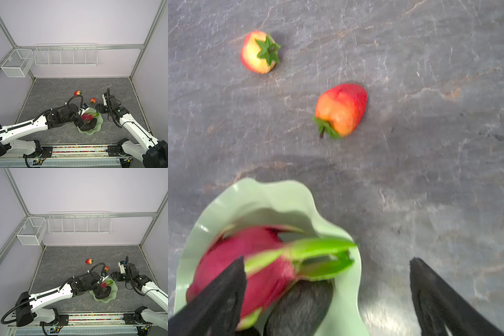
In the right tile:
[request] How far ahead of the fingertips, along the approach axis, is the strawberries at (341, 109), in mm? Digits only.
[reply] 155
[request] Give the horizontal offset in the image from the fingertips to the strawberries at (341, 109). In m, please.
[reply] right: 0.020
